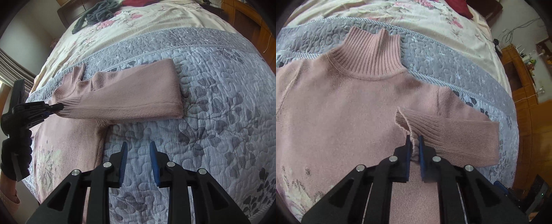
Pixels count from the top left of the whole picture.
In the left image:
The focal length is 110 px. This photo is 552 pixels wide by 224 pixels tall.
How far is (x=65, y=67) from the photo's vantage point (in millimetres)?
439

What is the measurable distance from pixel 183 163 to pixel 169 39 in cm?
33.4

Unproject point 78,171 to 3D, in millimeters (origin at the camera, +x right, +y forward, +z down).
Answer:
(-47, 66, 42)

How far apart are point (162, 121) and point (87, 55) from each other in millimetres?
476

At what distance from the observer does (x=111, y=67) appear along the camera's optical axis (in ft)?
0.999

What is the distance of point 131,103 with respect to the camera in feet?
0.584

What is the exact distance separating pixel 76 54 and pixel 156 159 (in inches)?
27.67

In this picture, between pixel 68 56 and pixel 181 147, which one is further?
pixel 68 56

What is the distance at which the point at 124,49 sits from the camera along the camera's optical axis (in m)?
0.308

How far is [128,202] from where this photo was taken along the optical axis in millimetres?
147

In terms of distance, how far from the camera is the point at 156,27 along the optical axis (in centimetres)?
30.4

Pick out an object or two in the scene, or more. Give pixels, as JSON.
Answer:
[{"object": "cream floral sheet", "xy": [120, 22]}, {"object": "dark grey garment", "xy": [98, 13]}]

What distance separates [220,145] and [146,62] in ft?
0.819

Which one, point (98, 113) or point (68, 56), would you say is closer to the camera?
point (98, 113)

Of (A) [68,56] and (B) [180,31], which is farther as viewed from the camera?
(A) [68,56]

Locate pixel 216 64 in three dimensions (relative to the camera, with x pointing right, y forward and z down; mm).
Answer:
(183, 174, -124)

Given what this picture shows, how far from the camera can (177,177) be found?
62mm

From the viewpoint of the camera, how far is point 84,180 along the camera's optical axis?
0.063 m
